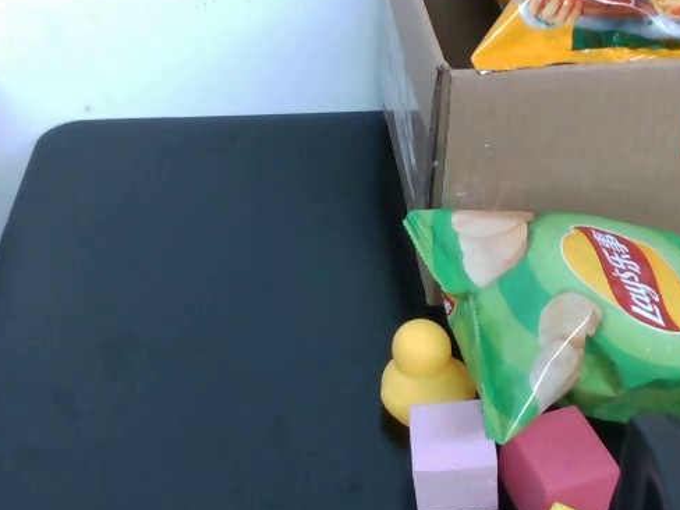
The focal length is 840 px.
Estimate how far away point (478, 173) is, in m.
0.416
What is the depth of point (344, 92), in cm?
64.5
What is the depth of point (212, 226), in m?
0.541
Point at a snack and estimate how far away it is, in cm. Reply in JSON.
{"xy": [615, 318], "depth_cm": 35.6}
